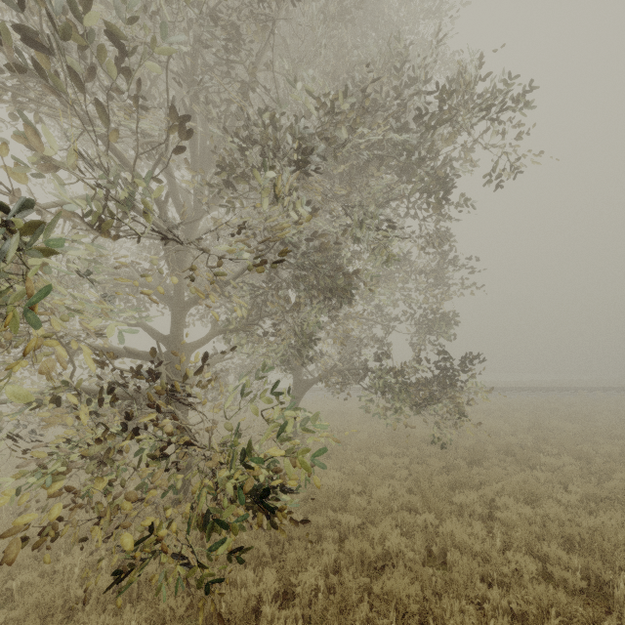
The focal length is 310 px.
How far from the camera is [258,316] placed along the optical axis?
8234 mm

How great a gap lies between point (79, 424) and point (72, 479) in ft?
20.0

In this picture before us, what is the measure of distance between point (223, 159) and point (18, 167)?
9.08 ft

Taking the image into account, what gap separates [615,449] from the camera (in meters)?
10.9

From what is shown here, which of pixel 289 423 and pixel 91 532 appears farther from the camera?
pixel 91 532

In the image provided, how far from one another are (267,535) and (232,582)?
118 cm

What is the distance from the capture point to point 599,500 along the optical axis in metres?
7.76

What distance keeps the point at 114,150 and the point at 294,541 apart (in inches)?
293

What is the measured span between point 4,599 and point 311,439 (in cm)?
630

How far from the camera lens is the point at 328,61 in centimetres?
815

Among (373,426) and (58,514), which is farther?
(373,426)

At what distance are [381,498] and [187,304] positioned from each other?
21.8 ft

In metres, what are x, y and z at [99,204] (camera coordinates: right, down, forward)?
(-1.89, -0.96, 2.77)

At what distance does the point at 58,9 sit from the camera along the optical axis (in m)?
2.31

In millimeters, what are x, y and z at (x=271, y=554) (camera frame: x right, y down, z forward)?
(-756, 4511, 5832)

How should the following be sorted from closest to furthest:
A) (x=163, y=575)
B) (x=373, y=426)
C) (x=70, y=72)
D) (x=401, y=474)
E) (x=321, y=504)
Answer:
(x=70, y=72), (x=163, y=575), (x=321, y=504), (x=401, y=474), (x=373, y=426)

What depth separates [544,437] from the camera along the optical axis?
13.4 meters

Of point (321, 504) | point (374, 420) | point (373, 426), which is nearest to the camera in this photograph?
point (321, 504)

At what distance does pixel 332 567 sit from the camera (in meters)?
5.48

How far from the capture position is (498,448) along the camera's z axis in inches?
480

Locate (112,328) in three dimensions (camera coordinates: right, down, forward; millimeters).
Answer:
(-1842, 149, 2883)

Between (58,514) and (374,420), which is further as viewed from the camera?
(374,420)
